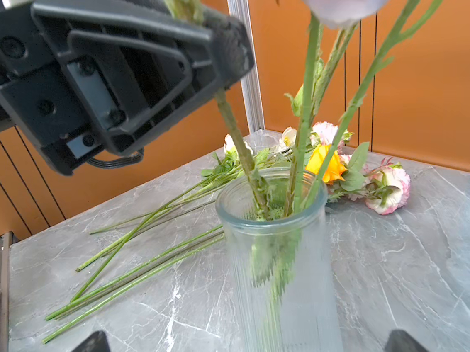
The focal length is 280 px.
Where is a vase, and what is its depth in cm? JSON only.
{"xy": [286, 305], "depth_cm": 17.0}
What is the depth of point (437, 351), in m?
0.266
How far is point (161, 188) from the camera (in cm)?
67.7
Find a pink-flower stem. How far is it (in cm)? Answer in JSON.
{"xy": [183, 5], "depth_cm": 9.1}
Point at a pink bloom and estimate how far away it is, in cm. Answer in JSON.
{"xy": [391, 176], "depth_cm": 44.2}
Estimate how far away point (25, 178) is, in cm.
62.6
